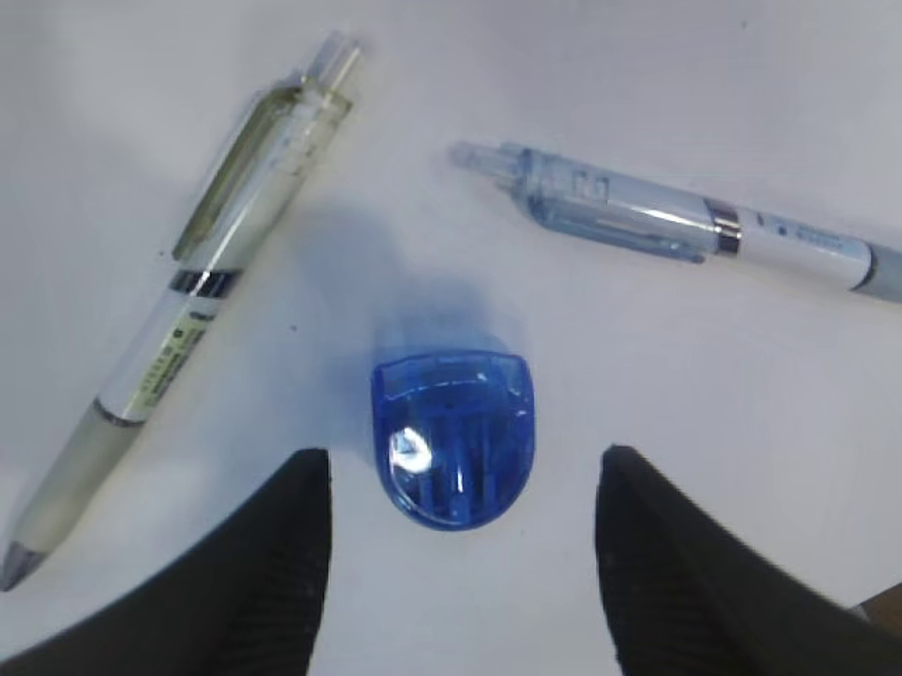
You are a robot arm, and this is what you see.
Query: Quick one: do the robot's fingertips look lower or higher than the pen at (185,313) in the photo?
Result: Lower
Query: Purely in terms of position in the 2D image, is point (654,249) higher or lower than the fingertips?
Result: Higher
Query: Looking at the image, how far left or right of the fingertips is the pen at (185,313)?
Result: Left: 58 millimetres
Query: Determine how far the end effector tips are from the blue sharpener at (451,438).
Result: About 33 millimetres
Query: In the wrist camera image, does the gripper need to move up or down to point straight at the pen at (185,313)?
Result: Up
